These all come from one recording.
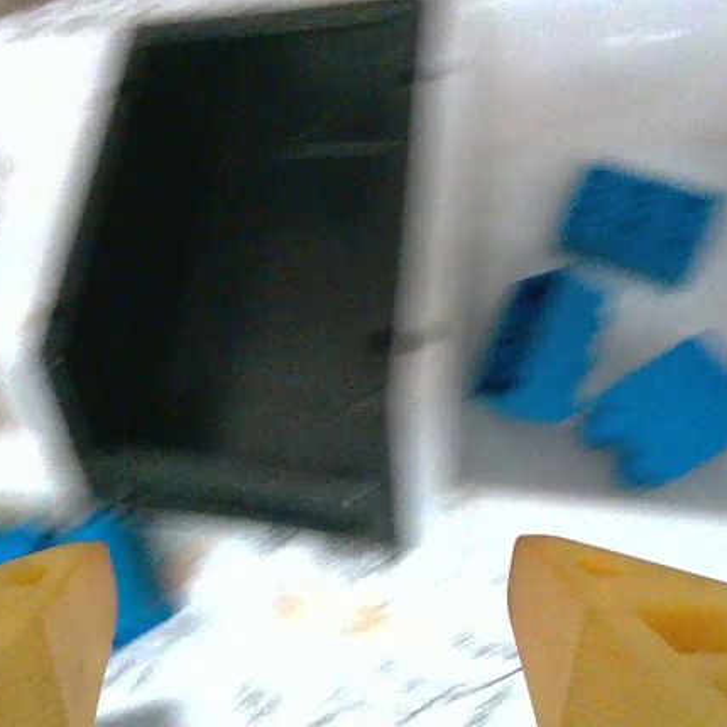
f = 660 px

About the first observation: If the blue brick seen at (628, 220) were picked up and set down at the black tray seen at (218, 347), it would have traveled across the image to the left.
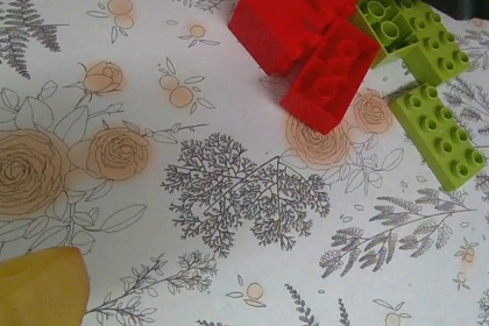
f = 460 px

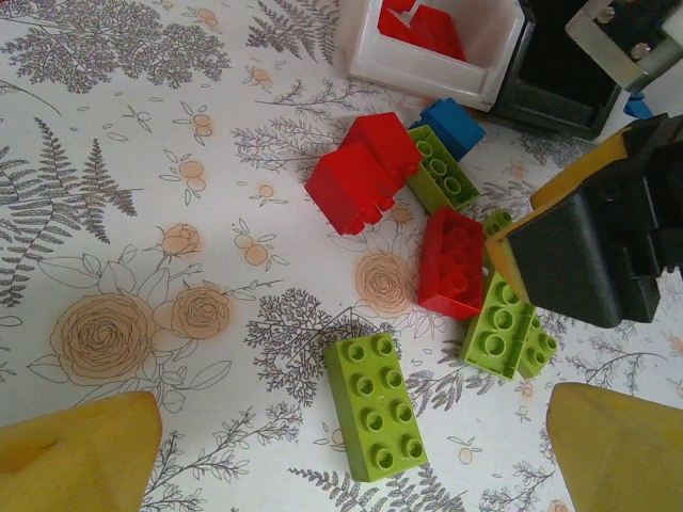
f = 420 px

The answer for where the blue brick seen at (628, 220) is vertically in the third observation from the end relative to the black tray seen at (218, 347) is up.
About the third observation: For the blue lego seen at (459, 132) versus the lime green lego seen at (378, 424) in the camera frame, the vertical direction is up.
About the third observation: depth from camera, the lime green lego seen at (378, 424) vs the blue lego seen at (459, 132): closer
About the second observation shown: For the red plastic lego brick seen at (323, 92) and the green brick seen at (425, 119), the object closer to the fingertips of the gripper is the red plastic lego brick.
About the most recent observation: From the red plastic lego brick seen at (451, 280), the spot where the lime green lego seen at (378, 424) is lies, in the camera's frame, 0.048m left, 0.063m down and 0.054m back.
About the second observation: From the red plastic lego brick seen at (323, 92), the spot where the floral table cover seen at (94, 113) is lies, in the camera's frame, 0.111m left, 0.011m down and 0.032m back.
